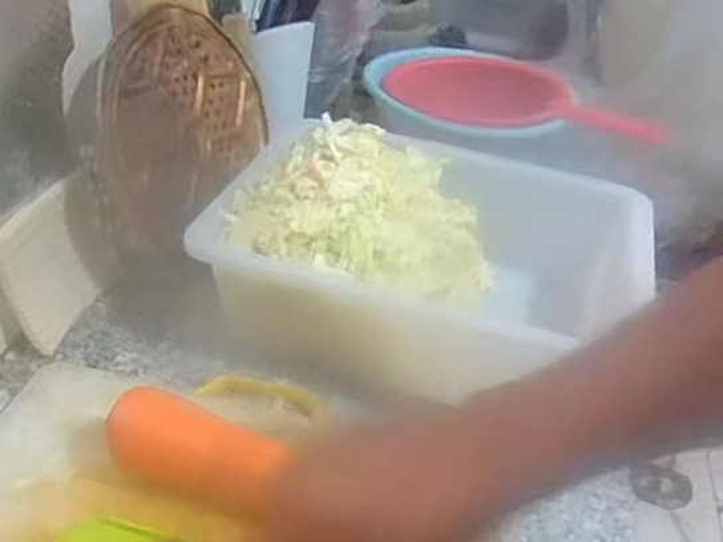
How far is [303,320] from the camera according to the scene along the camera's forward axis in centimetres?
59.8

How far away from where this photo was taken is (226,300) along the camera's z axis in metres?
0.612

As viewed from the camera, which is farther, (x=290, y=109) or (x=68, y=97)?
(x=290, y=109)

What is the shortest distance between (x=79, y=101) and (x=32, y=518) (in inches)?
13.33

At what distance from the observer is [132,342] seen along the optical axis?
2.074ft

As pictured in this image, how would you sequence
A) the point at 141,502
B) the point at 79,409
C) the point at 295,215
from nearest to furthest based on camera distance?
the point at 141,502
the point at 79,409
the point at 295,215

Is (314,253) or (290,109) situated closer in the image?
(314,253)

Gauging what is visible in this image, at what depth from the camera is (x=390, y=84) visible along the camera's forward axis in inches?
41.46

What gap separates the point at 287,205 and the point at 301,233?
35mm

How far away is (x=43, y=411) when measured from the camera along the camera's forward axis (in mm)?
545

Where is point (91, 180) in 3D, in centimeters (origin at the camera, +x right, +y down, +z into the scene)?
(-23.6, -7.9, 64.7)

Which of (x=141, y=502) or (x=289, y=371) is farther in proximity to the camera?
(x=289, y=371)

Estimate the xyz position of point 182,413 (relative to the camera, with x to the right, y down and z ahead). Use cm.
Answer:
(-11.5, 9.2, 47.8)

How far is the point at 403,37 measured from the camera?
3.529ft

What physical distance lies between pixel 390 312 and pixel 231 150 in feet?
0.895

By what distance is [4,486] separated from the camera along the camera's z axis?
48.8 cm

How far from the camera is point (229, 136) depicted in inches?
29.39

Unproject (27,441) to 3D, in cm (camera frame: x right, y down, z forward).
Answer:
(-23.6, 12.0, 52.1)

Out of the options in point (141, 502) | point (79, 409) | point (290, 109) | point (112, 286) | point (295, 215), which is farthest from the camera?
point (290, 109)

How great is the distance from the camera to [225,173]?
2.416 feet

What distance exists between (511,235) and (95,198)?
1.263 ft

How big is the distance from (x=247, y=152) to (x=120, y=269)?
0.593ft

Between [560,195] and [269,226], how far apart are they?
0.306 m
